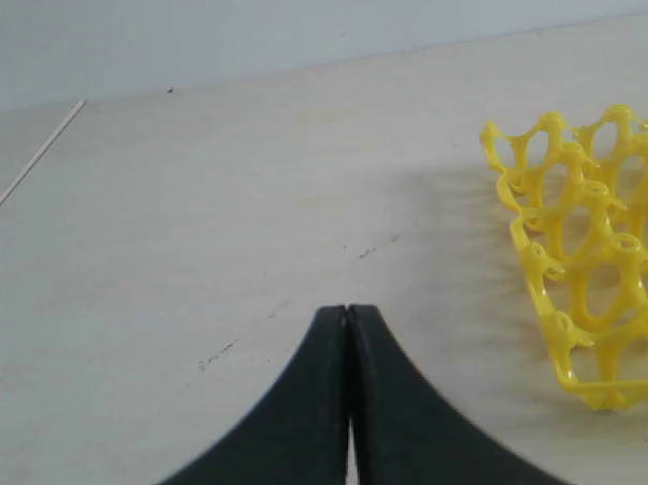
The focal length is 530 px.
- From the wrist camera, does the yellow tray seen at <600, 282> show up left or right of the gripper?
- right
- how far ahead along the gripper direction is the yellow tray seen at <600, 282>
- 18.9 centimetres
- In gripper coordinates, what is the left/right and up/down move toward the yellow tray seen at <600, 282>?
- right 15.8 centimetres / down 8.8 centimetres
